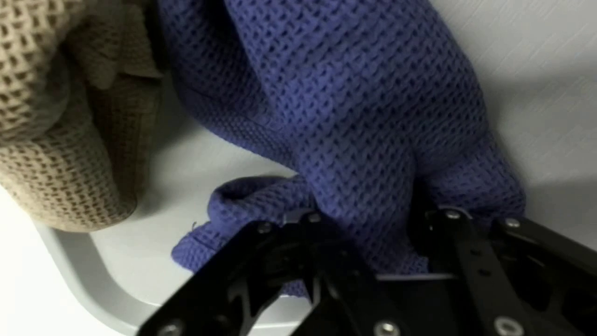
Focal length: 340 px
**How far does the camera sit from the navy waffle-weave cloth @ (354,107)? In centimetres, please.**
~12.1 cm.

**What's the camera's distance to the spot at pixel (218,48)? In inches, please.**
~5.7 in.

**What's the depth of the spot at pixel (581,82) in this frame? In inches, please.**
~6.2 in.

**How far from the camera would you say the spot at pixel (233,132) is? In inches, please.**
~6.5 in.

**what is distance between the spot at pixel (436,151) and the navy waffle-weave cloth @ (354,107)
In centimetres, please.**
~4.2 cm.

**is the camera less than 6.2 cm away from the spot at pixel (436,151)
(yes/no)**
No.

